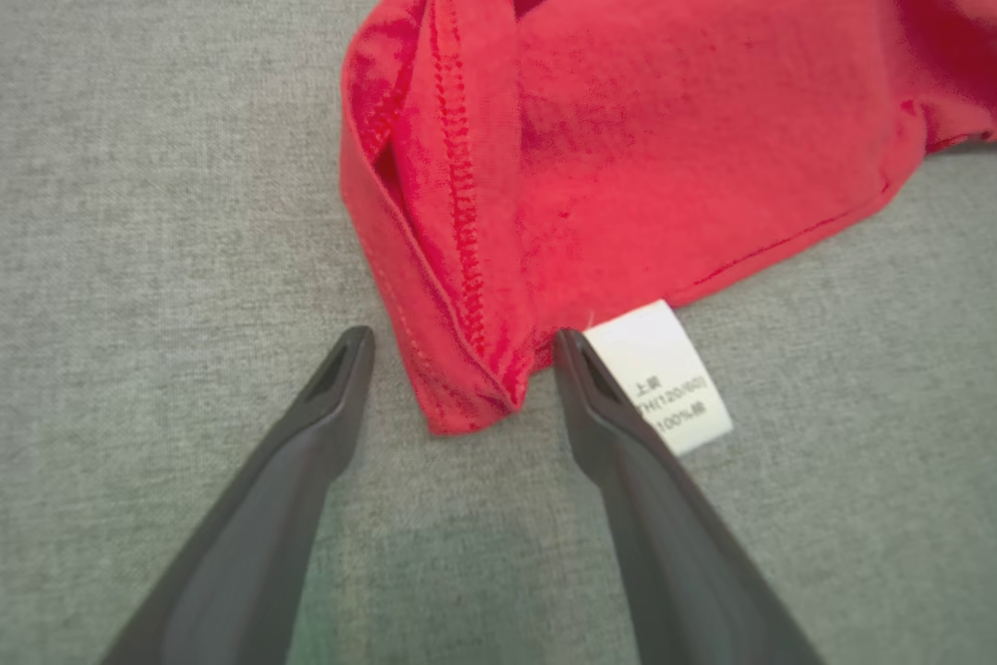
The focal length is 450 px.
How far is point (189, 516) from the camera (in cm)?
8.4
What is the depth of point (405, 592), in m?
0.087
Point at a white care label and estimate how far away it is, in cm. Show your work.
Pixel: (662, 374)
Edge pixels: (624, 315), (700, 445)
Span in pixels = √((700 - 624)² + (445 - 315)²) = 151 px
Actual span ≈ 3.2 cm
Distance = focal length × actual span / span in pixels = 450 × 3.2 / 151 = 9.5 cm
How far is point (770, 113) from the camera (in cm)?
12.0
